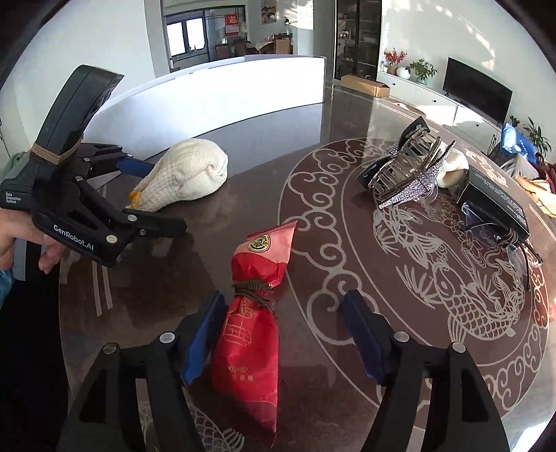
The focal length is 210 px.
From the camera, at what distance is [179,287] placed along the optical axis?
0.444 feet

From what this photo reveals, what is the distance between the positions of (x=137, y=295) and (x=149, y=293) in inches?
0.44

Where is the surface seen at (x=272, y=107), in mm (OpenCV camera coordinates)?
(-16, -224, 320)

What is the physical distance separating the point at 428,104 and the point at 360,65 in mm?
1234

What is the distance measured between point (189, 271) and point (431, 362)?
6.00 inches

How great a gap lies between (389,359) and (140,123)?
0.329 metres

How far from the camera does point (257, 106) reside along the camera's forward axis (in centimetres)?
30.2

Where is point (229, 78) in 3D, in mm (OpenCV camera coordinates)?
(-75, -230, 238)

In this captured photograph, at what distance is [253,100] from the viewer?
0.290m

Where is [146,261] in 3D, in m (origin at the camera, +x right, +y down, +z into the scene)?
(-0.107, 0.019, 0.146)

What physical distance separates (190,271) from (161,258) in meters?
0.030

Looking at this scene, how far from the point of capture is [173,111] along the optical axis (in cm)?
22.5

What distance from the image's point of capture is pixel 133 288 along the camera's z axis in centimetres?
13.2

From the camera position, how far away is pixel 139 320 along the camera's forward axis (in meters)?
0.117

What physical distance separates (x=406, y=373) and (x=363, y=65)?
3.588 meters

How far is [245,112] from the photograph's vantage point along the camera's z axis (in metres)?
0.298

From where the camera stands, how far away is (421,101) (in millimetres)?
1832

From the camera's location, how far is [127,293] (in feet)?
0.422

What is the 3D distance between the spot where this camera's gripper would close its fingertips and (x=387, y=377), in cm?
8.2
